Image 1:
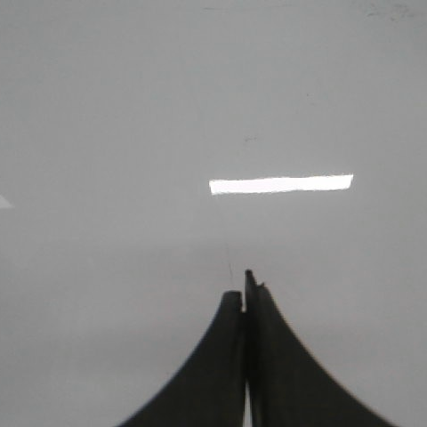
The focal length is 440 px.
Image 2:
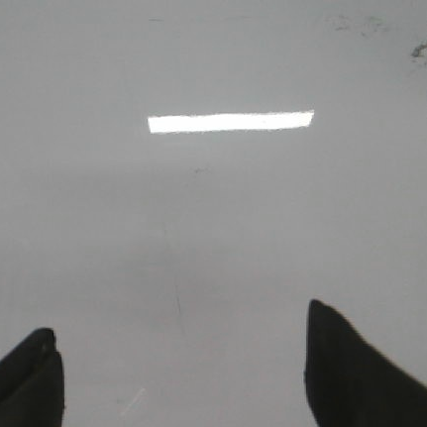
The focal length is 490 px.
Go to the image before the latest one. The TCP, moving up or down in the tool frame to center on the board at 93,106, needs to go 2.4 cm up.
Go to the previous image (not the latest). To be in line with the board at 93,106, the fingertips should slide 11.2 cm left.
